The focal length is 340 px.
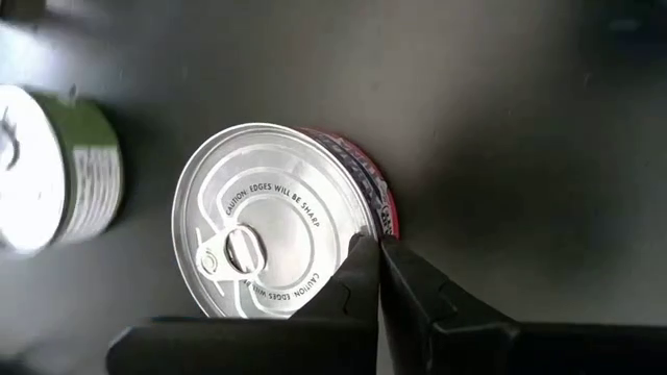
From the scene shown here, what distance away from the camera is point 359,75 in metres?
0.138

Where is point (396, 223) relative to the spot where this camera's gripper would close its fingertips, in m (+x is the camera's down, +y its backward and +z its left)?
(-0.006, -0.023, -0.014)

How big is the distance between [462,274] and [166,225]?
0.150 metres

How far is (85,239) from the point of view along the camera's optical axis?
0.189 metres

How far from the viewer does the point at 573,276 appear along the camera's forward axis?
12.3cm

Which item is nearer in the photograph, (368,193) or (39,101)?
(368,193)

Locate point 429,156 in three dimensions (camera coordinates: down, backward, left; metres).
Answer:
(-0.013, -0.133, -0.037)

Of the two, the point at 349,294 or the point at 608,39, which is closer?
the point at 349,294

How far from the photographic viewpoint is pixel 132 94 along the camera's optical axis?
17.6 centimetres

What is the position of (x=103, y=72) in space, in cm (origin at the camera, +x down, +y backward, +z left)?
(-6.4, -18.1, 12.6)

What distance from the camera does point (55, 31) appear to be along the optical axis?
0.616 ft

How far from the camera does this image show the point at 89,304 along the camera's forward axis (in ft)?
0.683

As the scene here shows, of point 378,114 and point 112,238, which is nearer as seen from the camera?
point 378,114

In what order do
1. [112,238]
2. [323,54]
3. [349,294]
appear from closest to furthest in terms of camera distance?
1. [349,294]
2. [323,54]
3. [112,238]

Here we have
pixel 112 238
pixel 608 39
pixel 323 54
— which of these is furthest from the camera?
pixel 112 238

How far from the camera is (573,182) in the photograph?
0.389ft

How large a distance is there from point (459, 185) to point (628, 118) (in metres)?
0.058

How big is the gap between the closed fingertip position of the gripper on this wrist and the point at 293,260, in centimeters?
2.8

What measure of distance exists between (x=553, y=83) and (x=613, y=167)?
0.035 meters

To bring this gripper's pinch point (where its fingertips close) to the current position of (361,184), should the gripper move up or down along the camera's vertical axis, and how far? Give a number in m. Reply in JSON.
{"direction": "up", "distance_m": 0.021}

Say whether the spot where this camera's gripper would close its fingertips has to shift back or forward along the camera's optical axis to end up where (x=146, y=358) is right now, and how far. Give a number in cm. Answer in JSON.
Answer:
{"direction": "back", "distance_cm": 7.1}

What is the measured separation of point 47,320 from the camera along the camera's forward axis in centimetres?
22.3

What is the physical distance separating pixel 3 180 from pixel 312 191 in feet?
0.546

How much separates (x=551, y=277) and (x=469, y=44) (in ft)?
0.302

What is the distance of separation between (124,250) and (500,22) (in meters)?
0.217

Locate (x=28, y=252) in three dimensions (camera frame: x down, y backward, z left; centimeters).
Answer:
(3.1, -16.7, 15.4)

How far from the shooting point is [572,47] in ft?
0.372
